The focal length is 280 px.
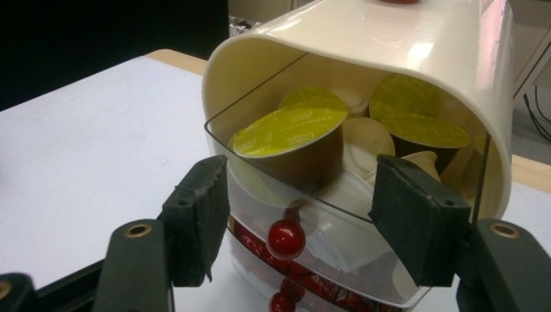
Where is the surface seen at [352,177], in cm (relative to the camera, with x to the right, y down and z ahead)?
(3.4, 1.0, 12.5)

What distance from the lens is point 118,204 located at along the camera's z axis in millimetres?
303

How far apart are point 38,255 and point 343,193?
294 millimetres

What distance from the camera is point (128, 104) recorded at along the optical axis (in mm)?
448

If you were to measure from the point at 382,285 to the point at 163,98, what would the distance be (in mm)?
442

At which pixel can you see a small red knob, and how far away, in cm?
(286, 238), 9.6 cm

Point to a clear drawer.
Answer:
(312, 220)

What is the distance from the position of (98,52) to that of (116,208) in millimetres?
791

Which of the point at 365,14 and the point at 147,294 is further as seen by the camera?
the point at 365,14

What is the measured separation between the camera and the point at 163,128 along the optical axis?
40.4 centimetres

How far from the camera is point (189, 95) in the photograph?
0.472m

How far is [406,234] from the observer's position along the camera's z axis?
0.257ft

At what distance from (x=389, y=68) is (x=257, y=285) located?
0.186 metres

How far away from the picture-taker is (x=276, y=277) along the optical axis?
180mm

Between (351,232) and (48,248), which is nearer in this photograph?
(351,232)

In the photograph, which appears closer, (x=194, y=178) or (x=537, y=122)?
(x=194, y=178)

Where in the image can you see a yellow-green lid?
[290,139]

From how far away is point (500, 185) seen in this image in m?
0.072

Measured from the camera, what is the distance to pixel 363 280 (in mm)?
116

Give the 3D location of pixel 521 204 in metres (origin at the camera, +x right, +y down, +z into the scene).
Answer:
(0.277, 0.055, 0.314)
